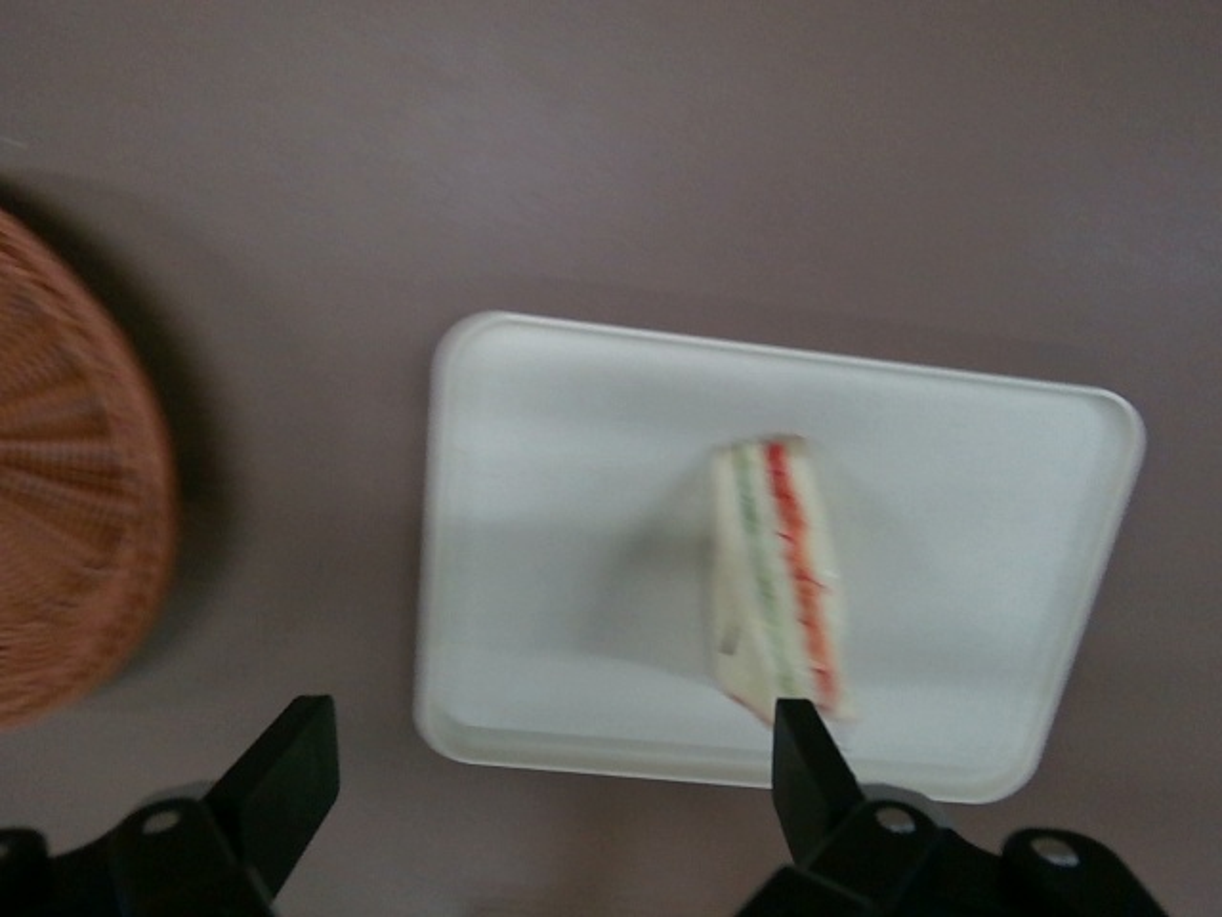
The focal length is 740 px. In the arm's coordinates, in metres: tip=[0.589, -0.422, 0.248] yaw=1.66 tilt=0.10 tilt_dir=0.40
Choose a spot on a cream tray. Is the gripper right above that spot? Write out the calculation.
Cream tray: at (556, 497)
Spot straight below the gripper: (577, 450)
Error right in the image ≈ -0.011 m
Error up in the image ≈ -0.027 m
Image right, in the arm's axes = (cos(yaw), sin(yaw)) = (cos(1.66), sin(1.66)) = (-0.089, 0.996)
Image up, in the arm's axes = (-sin(yaw), cos(yaw)) = (-0.996, -0.089)
Move = error right · image right + error up · image up = -0.011 · (-0.089, 0.996) + (-0.027) · (-0.996, -0.089) = (0.028, -0.009) m
Goal = tip + move = (0.589, -0.422) + (0.028, -0.009) = (0.617, -0.431) m
Distance to move = √(0.028² + (-0.009)²) = 0.029 m
Lined up (within 0.02 m)? 0.029 ≥ 0.02, so no
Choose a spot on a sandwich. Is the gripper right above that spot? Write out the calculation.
Sandwich: at (774, 583)
Spot straight below the gripper: (577, 450)
Error right in the image ≈ 0.092 m
Error up in the image ≈ -0.048 m
Image right, in the arm's axes = (cos(yaw), sin(yaw)) = (cos(1.66), sin(1.66)) = (-0.089, 0.996)
Image up, in the arm's axes = (-sin(yaw), cos(yaw)) = (-0.996, -0.089)
Move = error right · image right + error up · image up = 0.092 · (-0.089, 0.996) + (-0.048) · (-0.996, -0.089) = (0.040, 0.096) m
Goal = tip + move = (0.589, -0.422) + (0.040, 0.096) = (0.629, -0.326) m
Distance to move = √(0.040² + 0.096²) = 0.104 m
Lined up (within 0.02 m)? 0.104 ≥ 0.02, so no
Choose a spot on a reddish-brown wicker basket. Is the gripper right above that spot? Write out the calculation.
Reddish-brown wicker basket: at (67, 497)
Spot straight below the gripper: (577, 450)
Error right in the image ≈ -0.265 m
Error up in the image ≈ -0.018 m
Image right, in the arm's axes = (cos(yaw), sin(yaw)) = (cos(1.66), sin(1.66)) = (-0.089, 0.996)
Image up, in the arm's axes = (-sin(yaw), cos(yaw)) = (-0.996, -0.089)
Move = error right · image right + error up · image up = -0.265 · (-0.089, 0.996) + (-0.018) · (-0.996, -0.089) = (0.042, -0.262) m
Goal = tip + move = (0.589, -0.422) + (0.042, -0.262) = (0.631, -0.684) m
Distance to move = √(0.042² + (-0.262)²) = 0.265 m
Lined up (within 0.02 m)? 0.265 ≥ 0.02, so no
